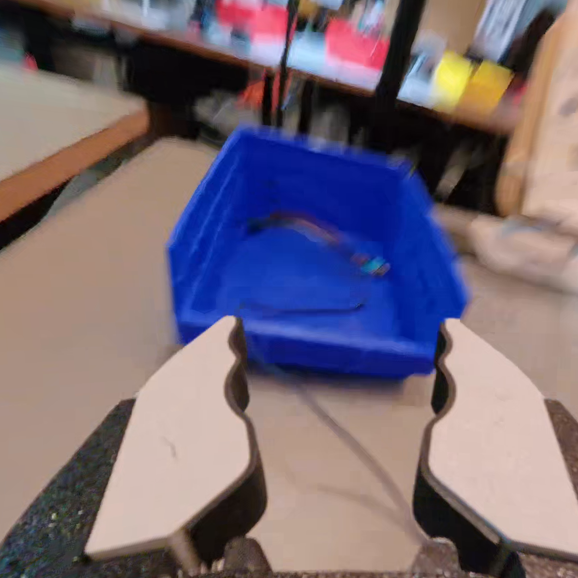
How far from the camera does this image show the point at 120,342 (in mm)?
319

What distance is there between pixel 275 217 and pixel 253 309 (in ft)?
0.61

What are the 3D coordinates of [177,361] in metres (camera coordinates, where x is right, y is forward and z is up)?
(-0.029, 0.105, -0.021)

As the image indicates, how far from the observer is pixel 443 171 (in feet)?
6.49

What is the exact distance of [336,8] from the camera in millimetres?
2385

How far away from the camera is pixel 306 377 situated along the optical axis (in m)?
0.31

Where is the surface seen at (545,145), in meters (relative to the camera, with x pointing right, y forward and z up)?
(0.296, 0.421, 0.160)

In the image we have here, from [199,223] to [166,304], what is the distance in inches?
3.51

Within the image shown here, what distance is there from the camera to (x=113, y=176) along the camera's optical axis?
55.4cm

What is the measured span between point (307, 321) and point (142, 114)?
0.45 metres

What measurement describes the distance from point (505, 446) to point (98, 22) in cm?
189.4

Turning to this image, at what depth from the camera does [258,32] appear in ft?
6.15

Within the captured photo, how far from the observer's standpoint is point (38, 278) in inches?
14.60

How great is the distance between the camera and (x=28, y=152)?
0.46m
